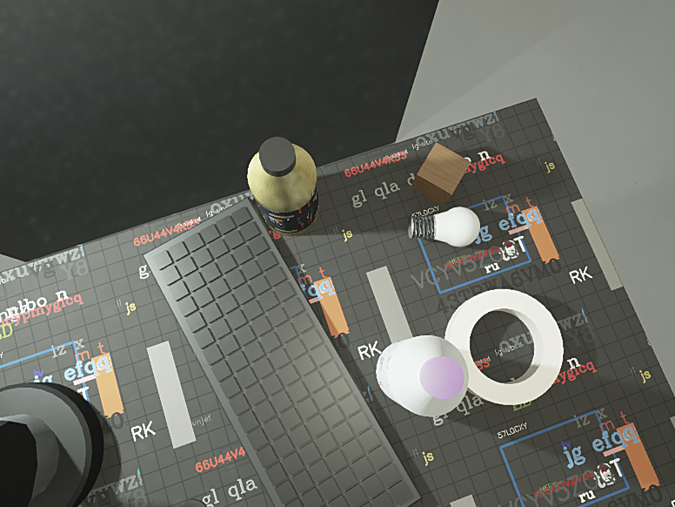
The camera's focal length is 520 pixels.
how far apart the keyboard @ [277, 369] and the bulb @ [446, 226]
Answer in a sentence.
The distance of the keyboard @ [277, 369] from the bulb @ [446, 226] is about 229 millimeters.

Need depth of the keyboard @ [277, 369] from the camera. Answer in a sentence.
From the viewpoint of this photo, the keyboard @ [277, 369] is 528 millimeters away.

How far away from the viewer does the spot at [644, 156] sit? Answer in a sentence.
By my estimate, the spot at [644, 156] is 1333 millimeters from the camera.

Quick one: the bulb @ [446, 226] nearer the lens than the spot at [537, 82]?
yes

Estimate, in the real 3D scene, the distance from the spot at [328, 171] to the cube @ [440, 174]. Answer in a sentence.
The 3D distance between the spot at [328, 171] and the cube @ [440, 174] comes to 127 millimeters.

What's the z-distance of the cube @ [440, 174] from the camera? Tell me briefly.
The camera depth at the cube @ [440, 174] is 543 millimeters.

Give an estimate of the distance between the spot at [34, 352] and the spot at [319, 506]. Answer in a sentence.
A string stretched from the spot at [34, 352] to the spot at [319, 506] would measure 335 millimeters.

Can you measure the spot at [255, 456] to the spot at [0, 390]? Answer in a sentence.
Measured point to point, the spot at [255, 456] and the spot at [0, 390] are 256 millimeters apart.

